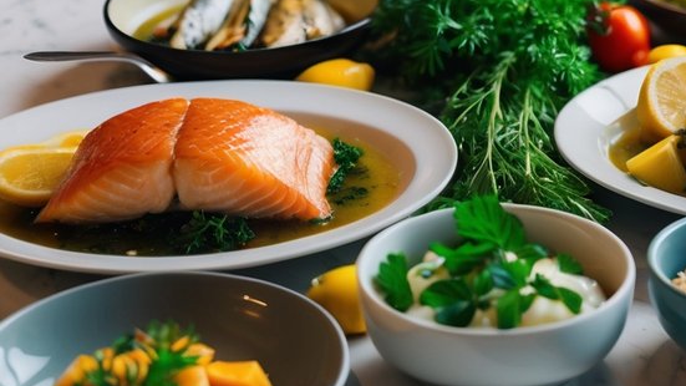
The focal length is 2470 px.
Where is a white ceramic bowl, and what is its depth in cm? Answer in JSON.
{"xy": [499, 348], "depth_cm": 126.7}
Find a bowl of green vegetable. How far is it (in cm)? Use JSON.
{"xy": [493, 295], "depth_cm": 129.7}
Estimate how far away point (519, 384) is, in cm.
128.2
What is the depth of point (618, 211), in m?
1.49
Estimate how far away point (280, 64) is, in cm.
160.4
